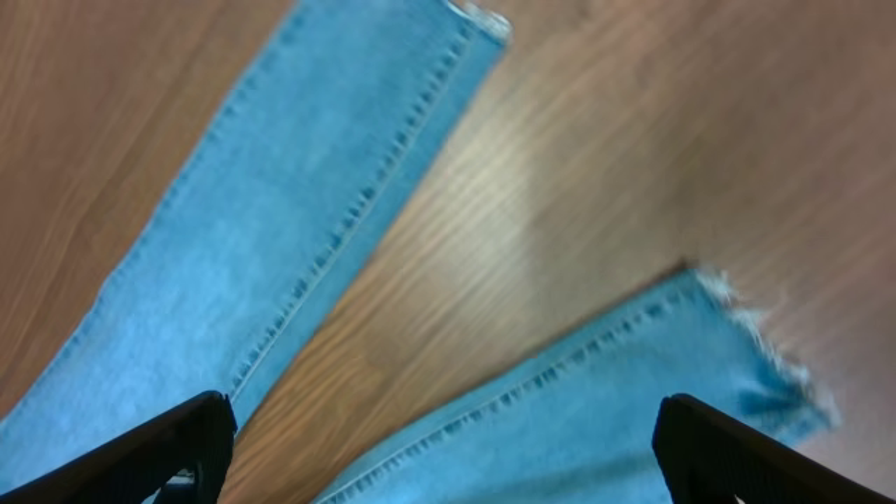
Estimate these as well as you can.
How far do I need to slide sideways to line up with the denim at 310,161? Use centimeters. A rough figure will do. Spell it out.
left by ten centimetres
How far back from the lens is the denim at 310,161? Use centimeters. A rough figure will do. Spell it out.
thirty-four centimetres
